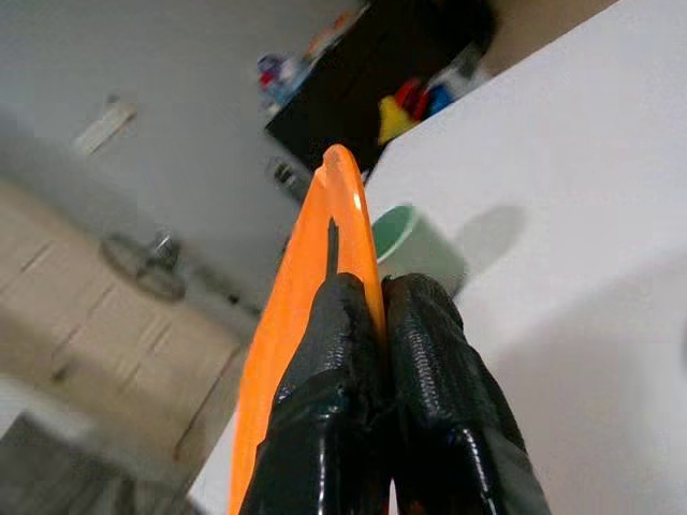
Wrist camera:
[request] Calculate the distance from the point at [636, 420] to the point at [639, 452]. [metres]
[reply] Close to 0.016 metres.
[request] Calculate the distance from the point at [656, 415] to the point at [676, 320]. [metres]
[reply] Close to 0.056 metres.
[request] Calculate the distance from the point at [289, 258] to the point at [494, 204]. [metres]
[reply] Close to 0.292 metres.
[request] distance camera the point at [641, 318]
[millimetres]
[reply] That's 253 millimetres.
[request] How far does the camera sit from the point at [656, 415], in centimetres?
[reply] Maybe 21.5 centimetres.
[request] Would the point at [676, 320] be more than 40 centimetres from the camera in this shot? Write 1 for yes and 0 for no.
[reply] 0
